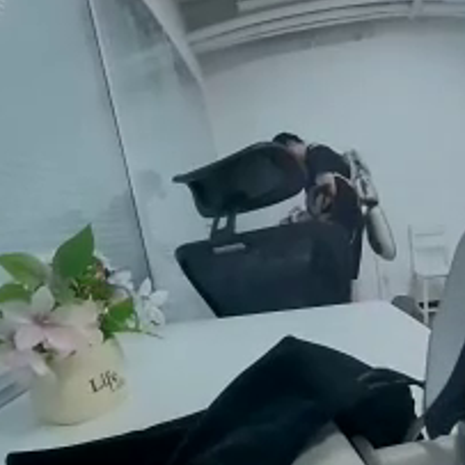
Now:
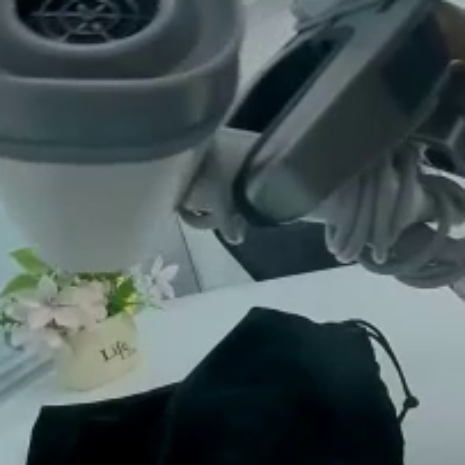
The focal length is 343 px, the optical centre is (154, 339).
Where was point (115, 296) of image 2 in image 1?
[108, 319]
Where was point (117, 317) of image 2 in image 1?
[108, 342]
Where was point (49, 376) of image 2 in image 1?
[12, 407]
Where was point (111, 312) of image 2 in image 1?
[105, 336]
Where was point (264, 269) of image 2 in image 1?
[228, 303]
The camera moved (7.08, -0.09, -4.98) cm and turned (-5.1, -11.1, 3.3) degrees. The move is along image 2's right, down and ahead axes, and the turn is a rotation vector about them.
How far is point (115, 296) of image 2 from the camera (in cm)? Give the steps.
Same point in image 1: (108, 319)
Lens distortion: small
With the camera's turn undone = (108, 319) rotated by (5.1, 11.1, -3.3) degrees = (173, 289)
Disparity in x = 173 − 115 = 58 px
Pixels from centre = 173 − 154 = 19 px
Depth = (focal length × move right − pixels from centre × move ahead) ÷ disparity = (343 × 7.08 − 19 × (-4.98)) ÷ 58 = (2428.44 − (-94.62)) ÷ 58 = 2523.06 ÷ 58 = 43.5 cm
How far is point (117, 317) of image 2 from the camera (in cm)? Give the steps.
Same point in image 1: (108, 342)
Lens distortion: small
With the camera's turn undone = (108, 342) rotated by (5.1, 11.1, -3.3) degrees = (174, 312)
Disparity in x = 174 − 117 = 57 px
Pixels from centre = 174 − 154 = 20 px
Depth = (focal length × move right − pixels from centre × move ahead) ÷ disparity = (343 × 7.08 − 20 × (-4.98)) ÷ 57 = (2428.44 − (-99.6)) ÷ 57 = 2528.04 ÷ 57 = 44.4 cm
